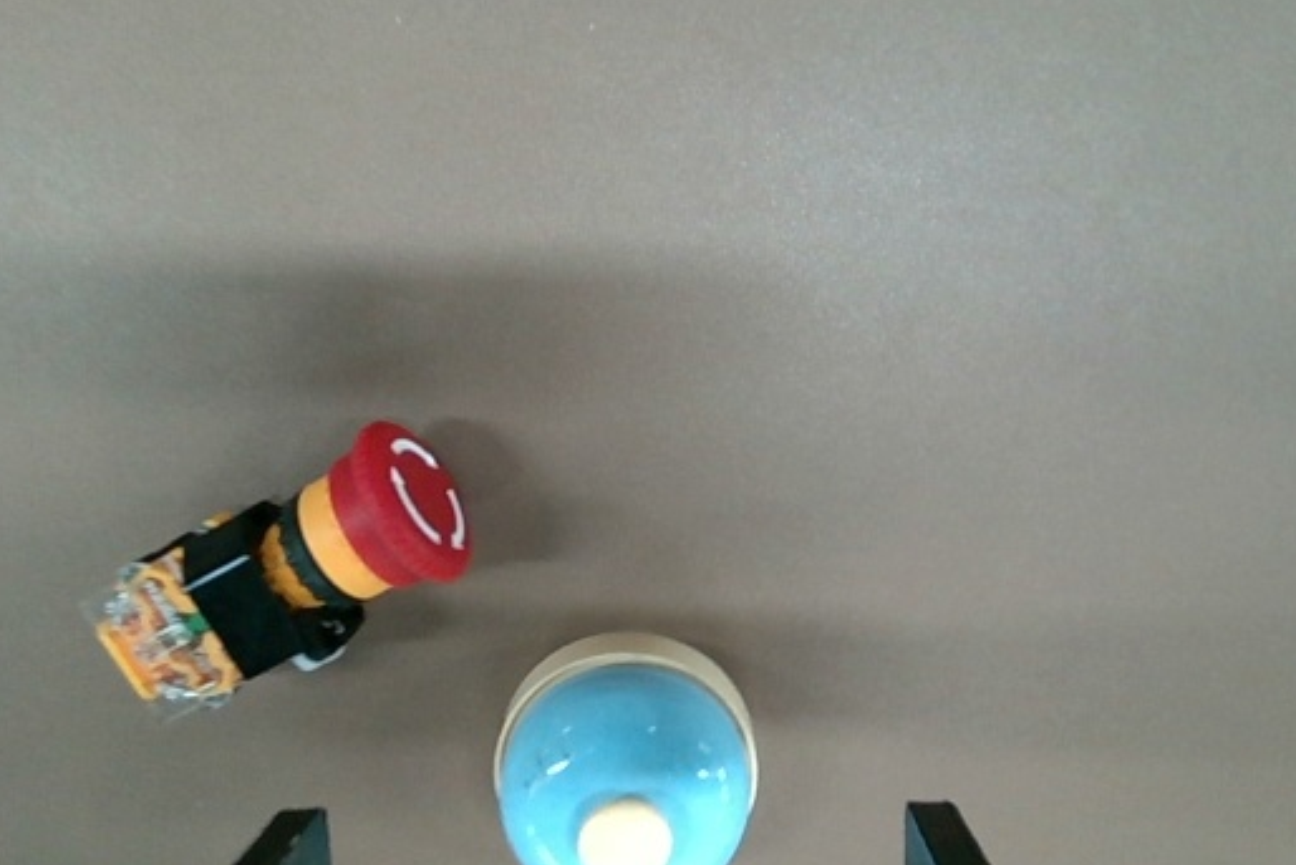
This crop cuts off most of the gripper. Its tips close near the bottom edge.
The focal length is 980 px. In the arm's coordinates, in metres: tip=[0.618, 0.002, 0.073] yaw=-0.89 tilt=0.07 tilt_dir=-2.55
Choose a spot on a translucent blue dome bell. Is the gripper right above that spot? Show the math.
Translucent blue dome bell: at (629, 735)
Going straight down, the gripper lands at: (632, 685)
Gap right in the picture ~ -0.001 m
Gap up in the picture ~ -0.008 m
Picture right, in the arm's axes = (cos(yaw), sin(yaw)) = (cos(-0.89), sin(-0.89)) = (0.629, -0.777)
Picture up, in the arm's axes = (-sin(yaw), cos(yaw)) = (0.777, 0.629)
Move = gap right * picture right + gap up * picture up = -0.001 * (0.629, -0.777) + (-0.008) * (0.777, 0.629) = (-0.007, -0.004) m
New position = tip + move = (0.618, 0.002) + (-0.007, -0.004) = (0.611, -0.002) m
Distance to move = sqrt((-0.007)**2 + (-0.004)**2) = 0.008 m
Lined up (within 0.02 m)? 0.008 < 0.02, so yes
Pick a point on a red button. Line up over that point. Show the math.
Red button: at (399, 508)
Going straight down, the gripper lands at: (632, 685)
Gap right in the picture ~ -0.047 m
Gap up in the picture ~ 0.044 m
Picture right, in the arm's axes = (cos(yaw), sin(yaw)) = (cos(-0.89), sin(-0.89)) = (0.629, -0.777)
Picture up, in the arm's axes = (-sin(yaw), cos(yaw)) = (0.777, 0.629)
Move = gap right * picture right + gap up * picture up = -0.047 * (0.629, -0.777) + 0.044 * (0.777, 0.629) = (0.005, 0.064) m
New position = tip + move = (0.618, 0.002) + (0.005, 0.064) = (0.623, 0.066) m
Distance to move = sqrt(0.005**2 + 0.064**2) = 0.064 m
Lined up before the move (within 0.02 m)? 0.064 >= 0.02, so no
